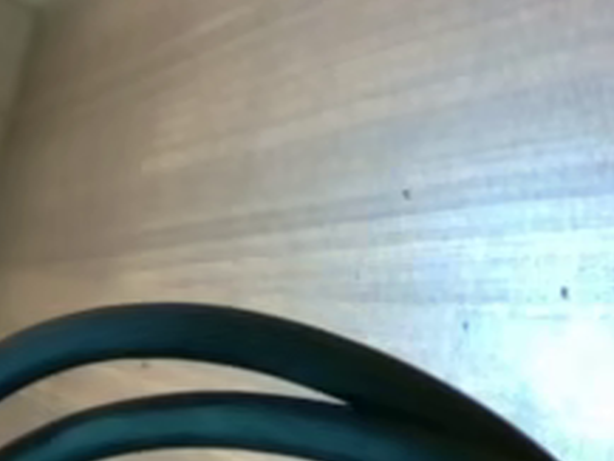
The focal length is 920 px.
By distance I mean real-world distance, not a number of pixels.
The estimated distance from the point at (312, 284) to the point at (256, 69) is 17 cm.
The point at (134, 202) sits 66 cm from the camera.
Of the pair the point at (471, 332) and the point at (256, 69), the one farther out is the point at (256, 69).
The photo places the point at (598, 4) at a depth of 41 cm.
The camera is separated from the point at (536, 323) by 38 cm.
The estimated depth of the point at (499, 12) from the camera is 45 cm.
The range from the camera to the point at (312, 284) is 49 cm.
